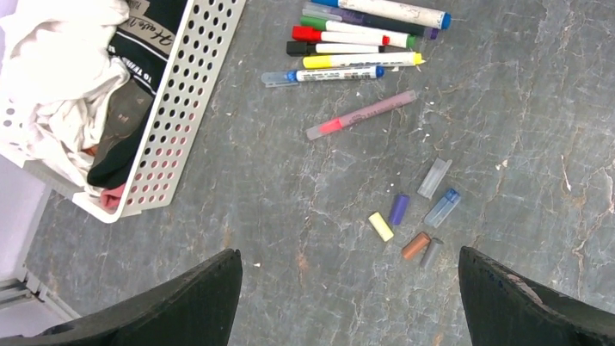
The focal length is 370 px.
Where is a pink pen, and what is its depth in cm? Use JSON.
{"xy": [402, 99], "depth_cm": 36.4}
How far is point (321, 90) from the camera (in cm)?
39.7
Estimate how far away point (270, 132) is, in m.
0.418
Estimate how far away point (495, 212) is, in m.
0.359
